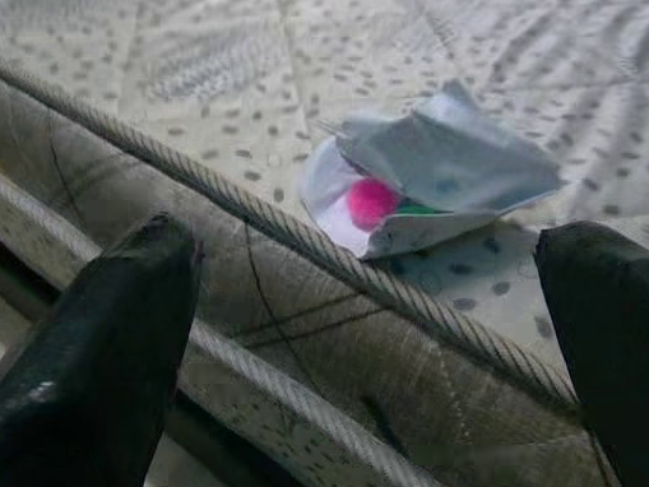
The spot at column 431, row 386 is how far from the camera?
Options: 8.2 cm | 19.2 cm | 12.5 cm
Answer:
19.2 cm
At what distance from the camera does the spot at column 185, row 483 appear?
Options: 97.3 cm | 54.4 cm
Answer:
54.4 cm
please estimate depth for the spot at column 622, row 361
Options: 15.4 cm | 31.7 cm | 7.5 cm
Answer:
7.5 cm
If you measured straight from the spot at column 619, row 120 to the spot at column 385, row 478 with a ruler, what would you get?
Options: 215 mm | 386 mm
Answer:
215 mm
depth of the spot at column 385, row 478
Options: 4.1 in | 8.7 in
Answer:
8.7 in
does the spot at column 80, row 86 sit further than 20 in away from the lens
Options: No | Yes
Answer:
No
